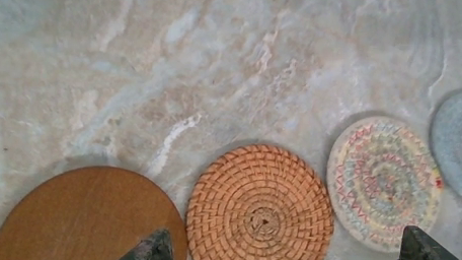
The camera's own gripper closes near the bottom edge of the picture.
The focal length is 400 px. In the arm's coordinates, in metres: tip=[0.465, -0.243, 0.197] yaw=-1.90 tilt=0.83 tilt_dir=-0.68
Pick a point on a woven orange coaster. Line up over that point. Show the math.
Woven orange coaster: at (259, 220)
Going straight down, the gripper lands at: (188, 237)
Offset right in the picture ≈ 0.049 m
Offset up in the picture ≈ 0.011 m
Picture right, in the arm's axes = (cos(yaw), sin(yaw)) = (cos(-1.90), sin(-1.90)) = (-0.323, -0.946)
Picture up, in the arm's axes = (-sin(yaw), cos(yaw)) = (0.946, -0.323)
Move = offset right × picture right + offset up × picture up = 0.049 × (-0.323, -0.946) + 0.011 × (0.946, -0.323) = (-0.005, -0.050) m
Goal = tip + move = (0.465, -0.243) + (-0.005, -0.050) = (0.460, -0.293) m
Distance to move = √((-0.005)² + (-0.050)²) = 0.050 m
Lined up before the move (within 0.02 m)? 0.050 ≥ 0.02, so no
